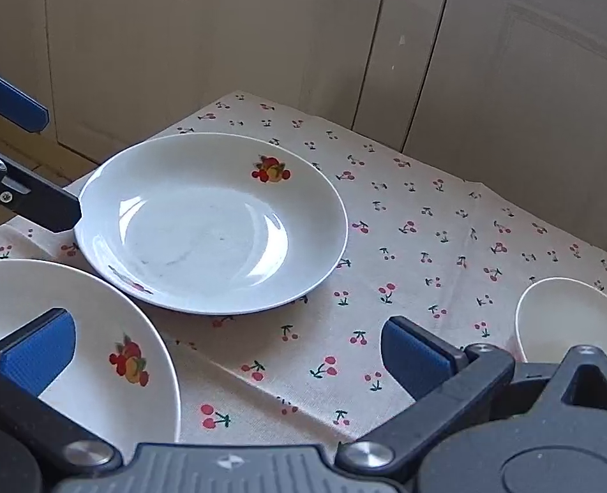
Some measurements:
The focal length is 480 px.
In camera coordinates, the surface at (343, 7) has a depth of sixty-two centimetres.
Between the surface at (433, 57) and the cherry-print cloth at (425, 228), the one lying at greater depth is the surface at (433, 57).
Seen from the camera, the surface at (414, 139) lies at a depth of seventy centimetres.
Looking at the surface at (399, 157) and the surface at (332, 321), the camera sits closer to the surface at (332, 321).
The range from the camera to the surface at (511, 80) is fifty-eight centimetres.
The camera is separated from the surface at (57, 102) by one hundred two centimetres.
